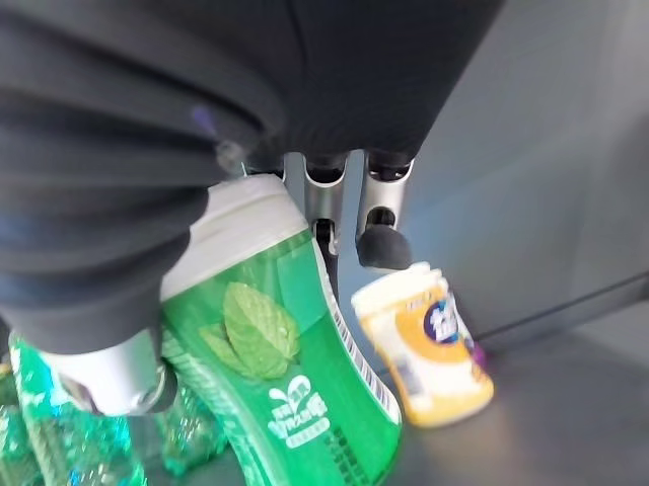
1. distance from camera to point 539,95? Reply in plain English.
That's 267 mm.
2. depth from camera for point 226,456
Reply in plain English.
The camera is 275 mm from point 226,456.
3. i need the depth for point 268,341
Reply in plain English.
About 87 mm.
4. how far is point 539,95 from point 143,307 in real life
Reply in plain English.
I'd say 335 mm.
5. Report the depth value at point 555,62. Reply in plain English.
That's 260 mm.
